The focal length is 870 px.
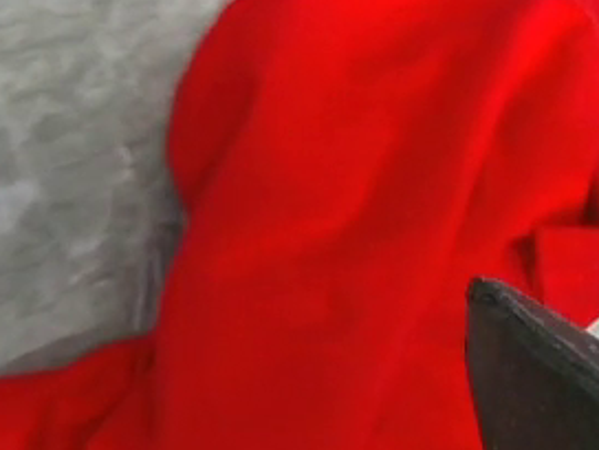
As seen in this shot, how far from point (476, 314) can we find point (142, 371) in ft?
0.553

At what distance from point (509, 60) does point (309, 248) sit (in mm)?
98

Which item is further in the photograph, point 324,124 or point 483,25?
point 483,25

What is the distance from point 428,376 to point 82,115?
0.144m

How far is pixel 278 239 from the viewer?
0.254 m

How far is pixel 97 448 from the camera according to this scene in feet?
0.882

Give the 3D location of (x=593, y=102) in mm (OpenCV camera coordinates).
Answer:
(99, -42, 296)

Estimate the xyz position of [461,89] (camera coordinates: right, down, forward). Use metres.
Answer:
(0.053, -0.045, 0.287)

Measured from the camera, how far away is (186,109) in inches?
11.82

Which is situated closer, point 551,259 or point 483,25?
point 551,259

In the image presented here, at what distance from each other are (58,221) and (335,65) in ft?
0.359

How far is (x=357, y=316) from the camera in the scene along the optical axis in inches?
9.91

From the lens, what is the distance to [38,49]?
28.2 cm

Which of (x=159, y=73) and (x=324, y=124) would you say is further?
(x=159, y=73)

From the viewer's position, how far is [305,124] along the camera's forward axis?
269 millimetres

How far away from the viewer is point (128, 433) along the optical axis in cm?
26.9

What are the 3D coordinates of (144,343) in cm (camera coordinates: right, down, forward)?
(-5.4, 4.1, 29.8)

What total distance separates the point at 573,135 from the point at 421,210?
0.062 m

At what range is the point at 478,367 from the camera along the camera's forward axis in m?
0.145

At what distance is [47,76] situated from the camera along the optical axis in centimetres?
28.4

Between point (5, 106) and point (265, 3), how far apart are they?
0.099 metres
